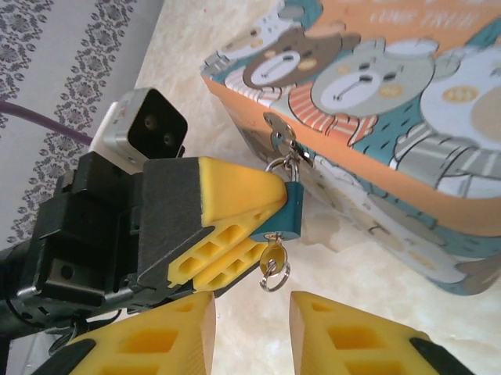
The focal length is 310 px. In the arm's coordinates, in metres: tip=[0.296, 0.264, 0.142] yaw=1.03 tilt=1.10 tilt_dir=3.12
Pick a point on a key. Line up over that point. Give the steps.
Key: at (273, 256)
Spot straight below the gripper: (406, 316)
Offset right in the image ~ -0.017 m
Offset up in the image ~ 0.022 m
Image right, in the arm's axes = (cos(yaw), sin(yaw)) = (cos(1.03), sin(1.03)) = (0.515, 0.857)
Image up, in the arm's axes = (-sin(yaw), cos(yaw)) = (-0.857, 0.515)
Move = offset right * image right + offset up * image up = -0.017 * (0.515, 0.857) + 0.022 * (-0.857, 0.515) = (-0.028, -0.003) m
Target = tip + move = (0.296, 0.264) + (-0.028, -0.003) = (0.268, 0.261) m
Distance to move = sqrt((-0.028)**2 + (-0.003)**2) = 0.028 m
Lined up before moving (within 0.02 m)? 0.028 >= 0.02, so no
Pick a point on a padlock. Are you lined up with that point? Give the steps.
Padlock: at (286, 213)
Spot straight below the gripper: (406, 316)
Offset right in the image ~ -0.007 m
Offset up in the image ~ 0.039 m
Image right, in the arm's axes = (cos(yaw), sin(yaw)) = (cos(1.03), sin(1.03)) = (0.515, 0.857)
Image up, in the arm's axes = (-sin(yaw), cos(yaw)) = (-0.857, 0.515)
Move = offset right * image right + offset up * image up = -0.007 * (0.515, 0.857) + 0.039 * (-0.857, 0.515) = (-0.037, 0.014) m
Target = tip + move = (0.296, 0.264) + (-0.037, 0.014) = (0.259, 0.278) m
Distance to move = sqrt((-0.037)**2 + 0.014**2) = 0.040 m
Lined up (within 0.02 m)? 0.040 >= 0.02, so no
